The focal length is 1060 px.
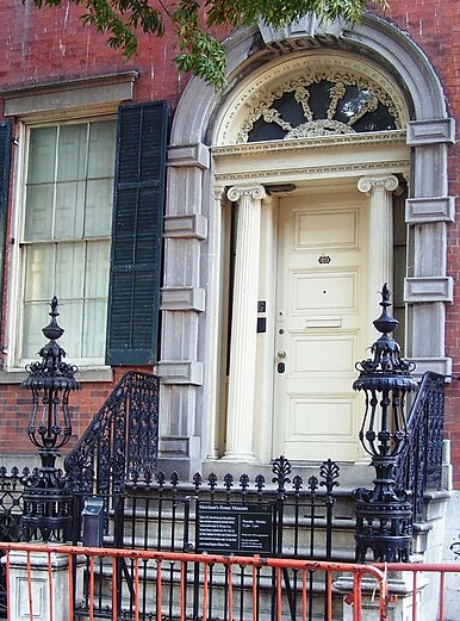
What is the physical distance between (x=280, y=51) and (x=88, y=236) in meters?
2.72

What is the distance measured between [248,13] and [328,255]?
9.46 ft

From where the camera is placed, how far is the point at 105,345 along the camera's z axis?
10.6 meters

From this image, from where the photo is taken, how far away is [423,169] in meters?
9.49

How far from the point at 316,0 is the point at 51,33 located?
411 centimetres

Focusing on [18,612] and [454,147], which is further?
[454,147]

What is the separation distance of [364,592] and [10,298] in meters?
5.80

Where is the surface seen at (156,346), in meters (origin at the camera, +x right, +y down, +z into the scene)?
(-0.71, 0.35, 10.23)

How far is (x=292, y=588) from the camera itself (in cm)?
764

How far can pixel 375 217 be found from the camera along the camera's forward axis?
9.94 metres

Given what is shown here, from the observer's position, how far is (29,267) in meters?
11.3

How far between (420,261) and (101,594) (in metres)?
3.95

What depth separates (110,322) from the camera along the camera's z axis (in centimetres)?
1046

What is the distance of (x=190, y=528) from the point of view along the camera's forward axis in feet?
28.2

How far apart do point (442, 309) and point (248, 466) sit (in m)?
2.30

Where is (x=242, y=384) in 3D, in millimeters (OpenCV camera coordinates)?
(120, 708, 10127)

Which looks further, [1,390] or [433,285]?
[1,390]

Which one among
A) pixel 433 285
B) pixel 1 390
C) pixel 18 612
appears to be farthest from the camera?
pixel 1 390

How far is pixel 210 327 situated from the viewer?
10.3 m

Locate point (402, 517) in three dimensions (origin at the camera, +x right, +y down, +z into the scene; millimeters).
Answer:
(1142, 1375, 7000)

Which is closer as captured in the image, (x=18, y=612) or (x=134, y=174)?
(x=18, y=612)

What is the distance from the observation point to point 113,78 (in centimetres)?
1083

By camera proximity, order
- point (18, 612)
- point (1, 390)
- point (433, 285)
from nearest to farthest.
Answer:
point (18, 612) → point (433, 285) → point (1, 390)
